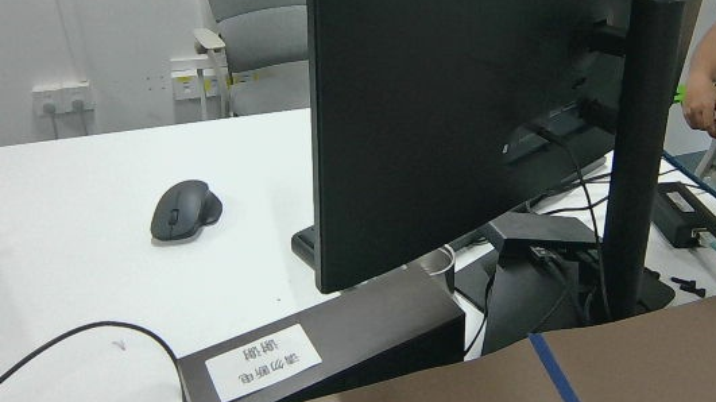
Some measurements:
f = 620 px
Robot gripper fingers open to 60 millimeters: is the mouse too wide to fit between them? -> yes
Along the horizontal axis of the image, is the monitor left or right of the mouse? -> right
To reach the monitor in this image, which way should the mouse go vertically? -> up
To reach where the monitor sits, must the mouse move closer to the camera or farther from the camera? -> closer
